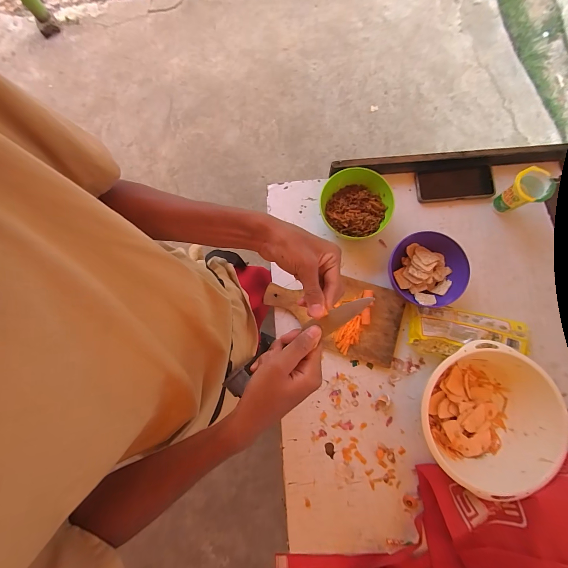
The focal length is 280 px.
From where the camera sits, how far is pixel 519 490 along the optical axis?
0.477m

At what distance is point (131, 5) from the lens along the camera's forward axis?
172.3 centimetres

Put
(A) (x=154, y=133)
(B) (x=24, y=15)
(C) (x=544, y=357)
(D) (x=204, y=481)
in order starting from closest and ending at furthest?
(C) (x=544, y=357) → (D) (x=204, y=481) → (A) (x=154, y=133) → (B) (x=24, y=15)

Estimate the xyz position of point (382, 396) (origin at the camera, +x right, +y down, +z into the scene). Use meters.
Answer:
(0.206, 0.234, 0.588)

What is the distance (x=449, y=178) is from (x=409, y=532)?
76.0 centimetres

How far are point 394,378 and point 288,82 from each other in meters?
1.710

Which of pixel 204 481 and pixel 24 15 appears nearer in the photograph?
pixel 204 481

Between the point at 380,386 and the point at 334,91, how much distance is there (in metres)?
1.626

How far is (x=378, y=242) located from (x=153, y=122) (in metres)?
1.602

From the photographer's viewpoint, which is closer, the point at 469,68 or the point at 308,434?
the point at 308,434

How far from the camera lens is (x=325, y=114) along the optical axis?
157.3 cm

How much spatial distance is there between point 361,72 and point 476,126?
27.14 inches

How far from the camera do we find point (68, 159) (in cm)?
24.9

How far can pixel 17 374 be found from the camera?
158mm

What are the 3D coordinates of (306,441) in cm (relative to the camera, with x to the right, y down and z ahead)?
(4.8, 33.0, 58.7)

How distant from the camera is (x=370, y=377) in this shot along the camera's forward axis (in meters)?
0.606

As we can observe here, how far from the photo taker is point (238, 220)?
32.0cm

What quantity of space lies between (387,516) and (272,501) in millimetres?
868

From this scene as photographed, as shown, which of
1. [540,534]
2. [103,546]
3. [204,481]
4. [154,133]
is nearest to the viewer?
[103,546]

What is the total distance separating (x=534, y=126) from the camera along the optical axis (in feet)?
4.967

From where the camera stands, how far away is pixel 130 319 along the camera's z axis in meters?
0.250

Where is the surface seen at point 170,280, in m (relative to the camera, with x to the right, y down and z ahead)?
(-0.122, -0.004, 0.300)
